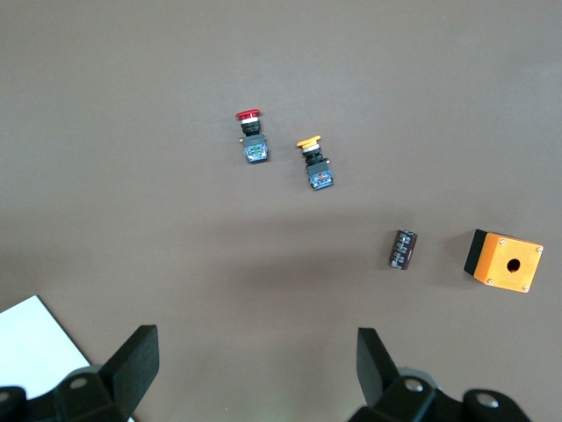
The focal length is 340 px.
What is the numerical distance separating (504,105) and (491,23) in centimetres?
12.5

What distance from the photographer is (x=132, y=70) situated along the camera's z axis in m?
0.529

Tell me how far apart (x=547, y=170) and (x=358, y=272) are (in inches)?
13.90

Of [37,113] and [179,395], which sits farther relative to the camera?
[179,395]

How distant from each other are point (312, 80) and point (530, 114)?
14.01 inches

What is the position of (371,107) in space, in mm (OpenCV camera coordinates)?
(139, -166, 539)

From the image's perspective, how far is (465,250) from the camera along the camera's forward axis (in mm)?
579

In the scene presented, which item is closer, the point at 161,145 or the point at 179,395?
the point at 161,145

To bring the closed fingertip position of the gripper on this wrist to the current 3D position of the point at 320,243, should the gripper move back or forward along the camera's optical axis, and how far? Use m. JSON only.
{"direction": "forward", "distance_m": 0.413}

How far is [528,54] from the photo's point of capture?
20.65 inches

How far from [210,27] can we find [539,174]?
1.906 feet

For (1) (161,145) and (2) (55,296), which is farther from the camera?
(2) (55,296)

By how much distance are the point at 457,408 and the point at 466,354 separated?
0.618 metres

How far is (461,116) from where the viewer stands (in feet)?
1.774

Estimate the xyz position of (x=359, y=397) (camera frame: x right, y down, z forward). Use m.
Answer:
(0.142, 0.345, 0.628)

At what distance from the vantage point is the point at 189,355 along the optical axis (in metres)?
0.613

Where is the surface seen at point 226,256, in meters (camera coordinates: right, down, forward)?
(-0.096, 0.075, 0.581)

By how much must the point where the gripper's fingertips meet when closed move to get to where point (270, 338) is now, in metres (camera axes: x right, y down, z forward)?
(-0.011, 0.165, 0.443)

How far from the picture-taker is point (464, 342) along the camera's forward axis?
60.8cm

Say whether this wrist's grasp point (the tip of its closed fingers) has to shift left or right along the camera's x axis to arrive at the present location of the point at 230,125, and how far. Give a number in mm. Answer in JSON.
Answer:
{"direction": "left", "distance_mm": 73}

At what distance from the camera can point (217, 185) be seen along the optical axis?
0.560 metres

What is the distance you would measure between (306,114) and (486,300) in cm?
45.0

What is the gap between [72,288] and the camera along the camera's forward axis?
59.1cm

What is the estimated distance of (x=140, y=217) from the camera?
569 millimetres

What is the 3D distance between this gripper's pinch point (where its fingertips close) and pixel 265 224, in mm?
410
